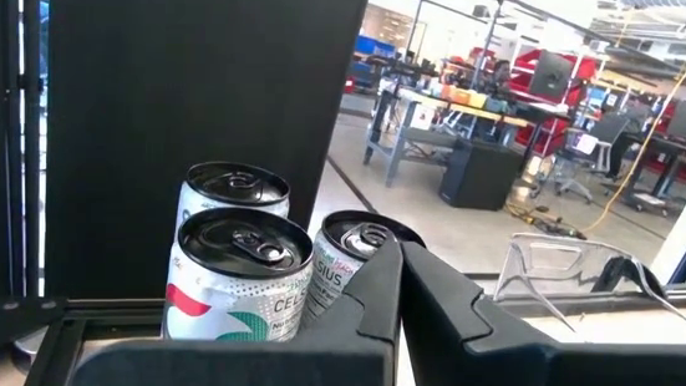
Query: Is the camera more than 90 in away from the point at (407, 209)?
Result: Yes
Query: What distance is there between the point at (30, 309) and the point at (426, 183)? Use inches. Leave out the unit.
Result: 157.8
Query: Let me check the distance from the point at (247, 311) to the point at (407, 209). Use inches. Leave out the unit.
Result: 129.1
Query: Report the depth value at the point at (30, 309). Use inches. Leave out the unit.
Result: 11.5
Query: Tell me if the point at (247, 311) is nearer to the camera than 4 in.
Result: No
